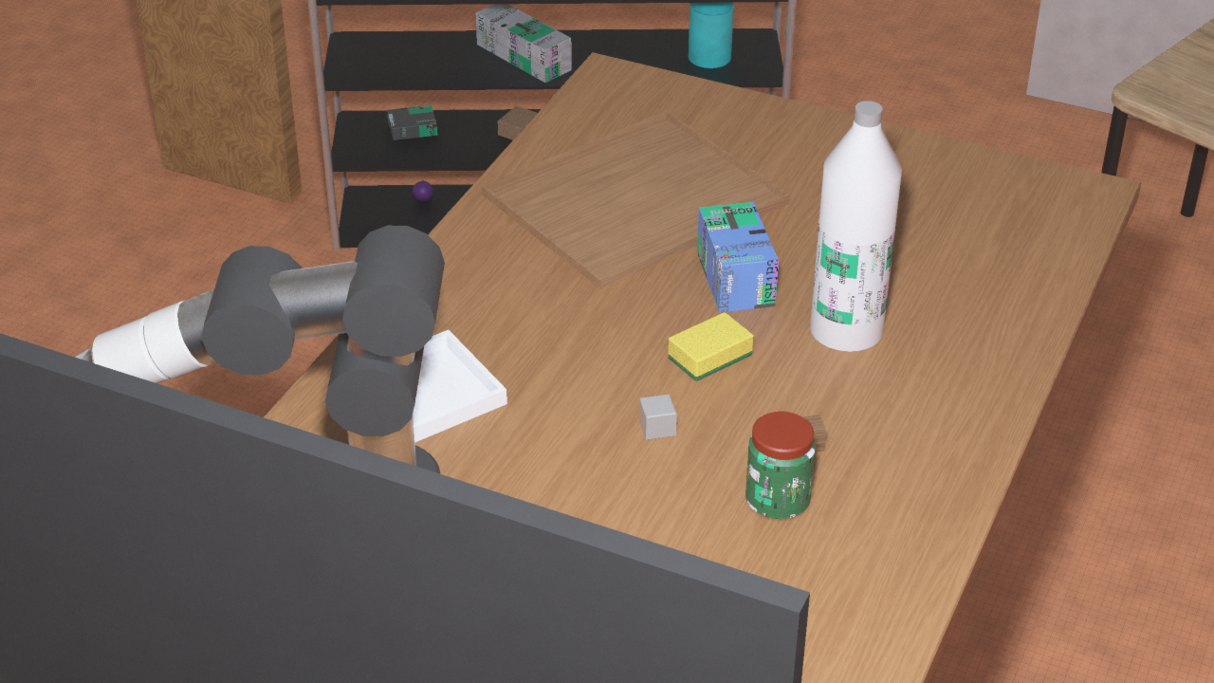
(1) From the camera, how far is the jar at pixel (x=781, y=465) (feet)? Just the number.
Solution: 6.9
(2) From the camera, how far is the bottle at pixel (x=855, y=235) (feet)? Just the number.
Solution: 7.4
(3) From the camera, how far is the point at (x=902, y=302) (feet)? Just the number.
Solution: 8.0
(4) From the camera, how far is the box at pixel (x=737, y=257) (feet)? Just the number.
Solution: 7.9
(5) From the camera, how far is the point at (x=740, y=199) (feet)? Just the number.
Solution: 8.6
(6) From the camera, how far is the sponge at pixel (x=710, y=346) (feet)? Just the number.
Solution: 7.6
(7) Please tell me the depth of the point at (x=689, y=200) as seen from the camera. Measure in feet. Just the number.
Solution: 8.6
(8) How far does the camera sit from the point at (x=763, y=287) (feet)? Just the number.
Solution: 7.9
